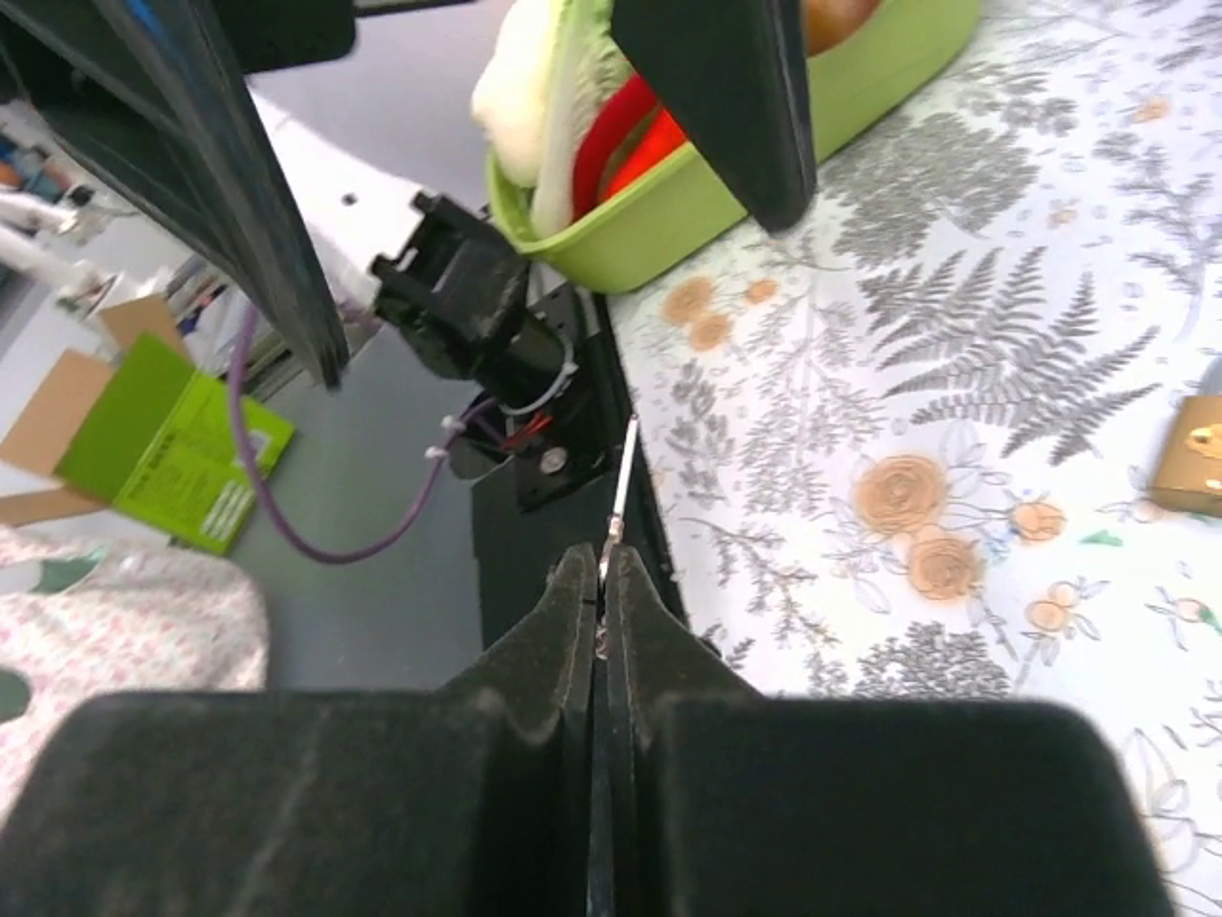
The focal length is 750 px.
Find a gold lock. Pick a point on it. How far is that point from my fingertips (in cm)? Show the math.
Where the fingertips would meet: pixel (604, 563), depth: about 14.9 cm
Gold lock: pixel (1186, 486), depth: about 25.1 cm
Forward = object depth - fingertip depth = 25.1 - 14.9 = 10.2 cm
Right of the fingertips: about 19.6 cm
Down from the fingertips: about -1.3 cm
Straight-line distance = sqrt(forward^2 + right^2 + down^2) = sqrt(10.2^2 + 19.6^2 + (-1.3)^2) = 22.1 cm
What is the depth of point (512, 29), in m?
0.507
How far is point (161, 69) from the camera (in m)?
0.096
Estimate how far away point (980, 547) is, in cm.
29.8
